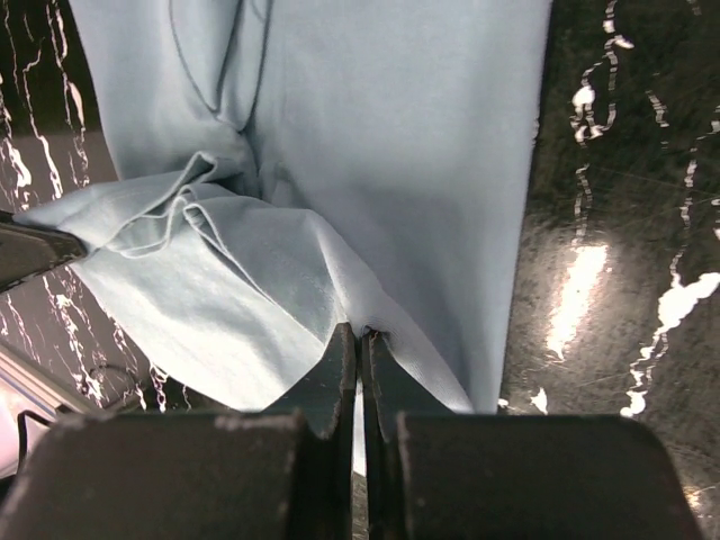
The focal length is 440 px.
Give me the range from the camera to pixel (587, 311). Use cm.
18.5 cm
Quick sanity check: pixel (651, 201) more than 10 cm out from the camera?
yes
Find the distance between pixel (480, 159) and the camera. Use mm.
179 mm
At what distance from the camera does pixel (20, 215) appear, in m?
0.232 m
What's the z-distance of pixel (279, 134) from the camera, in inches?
8.7 in
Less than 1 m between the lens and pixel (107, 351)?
yes
